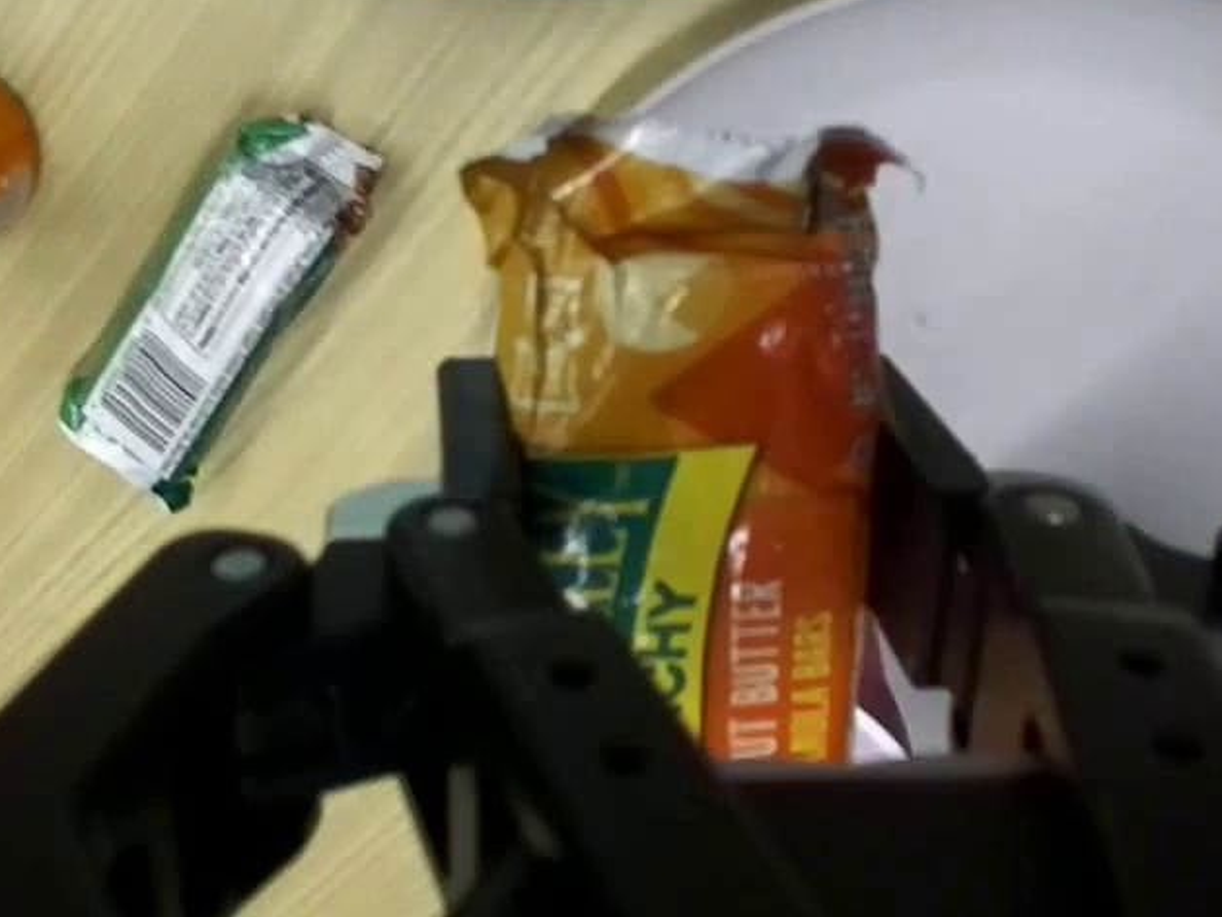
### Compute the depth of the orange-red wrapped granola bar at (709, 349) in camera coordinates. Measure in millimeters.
142 mm.

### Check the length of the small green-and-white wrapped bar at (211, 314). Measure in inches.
4.7 in.

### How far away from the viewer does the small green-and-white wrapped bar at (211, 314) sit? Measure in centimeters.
38.8 cm.

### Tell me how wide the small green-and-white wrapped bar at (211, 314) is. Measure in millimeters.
39 mm.

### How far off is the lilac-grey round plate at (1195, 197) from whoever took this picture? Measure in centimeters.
34.2 cm.

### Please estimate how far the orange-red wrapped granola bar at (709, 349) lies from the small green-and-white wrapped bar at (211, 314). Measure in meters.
0.260 m.

